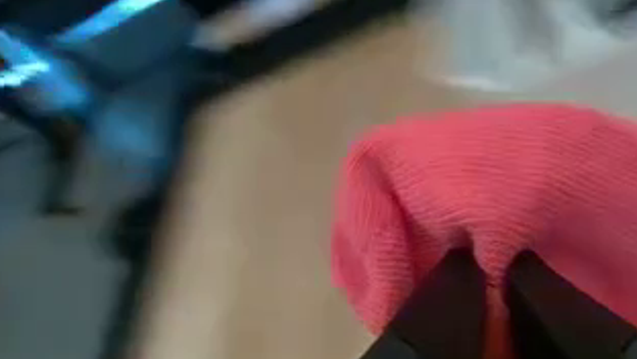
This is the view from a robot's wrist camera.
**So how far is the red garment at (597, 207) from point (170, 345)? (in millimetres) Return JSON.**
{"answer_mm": 522}

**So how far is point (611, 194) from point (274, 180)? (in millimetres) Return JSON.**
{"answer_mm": 532}

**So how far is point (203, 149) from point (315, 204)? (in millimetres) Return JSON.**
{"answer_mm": 211}

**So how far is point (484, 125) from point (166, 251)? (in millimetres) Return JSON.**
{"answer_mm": 589}

